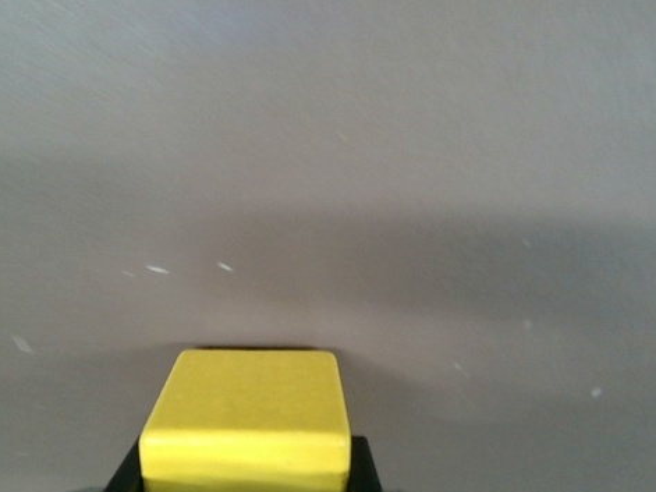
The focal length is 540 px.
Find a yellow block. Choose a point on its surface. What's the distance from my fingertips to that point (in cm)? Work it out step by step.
Where the fingertips would meet: at (256, 466), depth ≈ 16.4 cm
Yellow block: at (247, 434), depth ≈ 13.1 cm
Forward = object depth − fingertip depth = 13.1 − 16.4 = -3.3 cm
Right of the fingertips ≈ 0.0 cm
Down from the fingertips ≈ -2.0 cm
Straight-line distance = √(forward² + right² + down²) = √((-3.3)² + 0.0² + (-2.0)²) = 3.9 cm
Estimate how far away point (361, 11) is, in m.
0.154
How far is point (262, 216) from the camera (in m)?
0.169
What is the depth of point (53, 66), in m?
0.159
